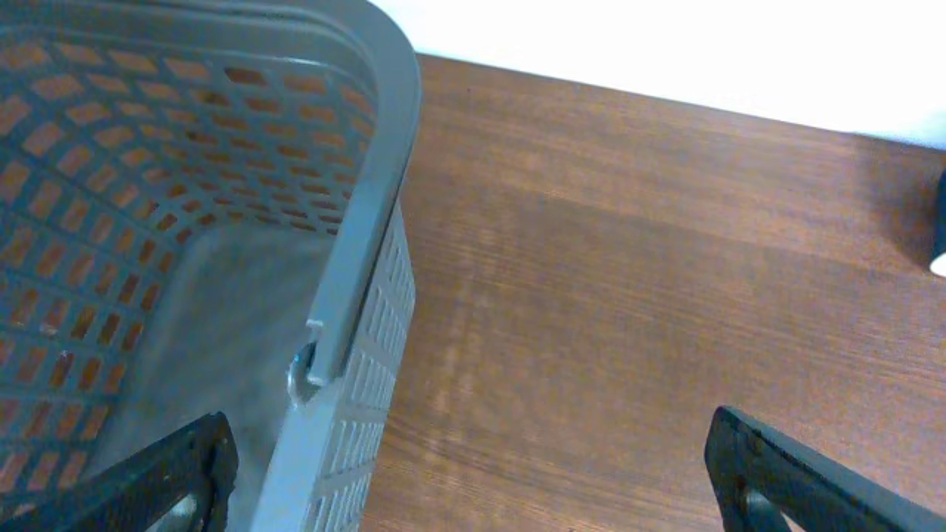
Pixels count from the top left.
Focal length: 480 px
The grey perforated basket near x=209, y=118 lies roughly 314mm from the fingertips.
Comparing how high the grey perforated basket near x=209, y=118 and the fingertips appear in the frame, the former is higher.
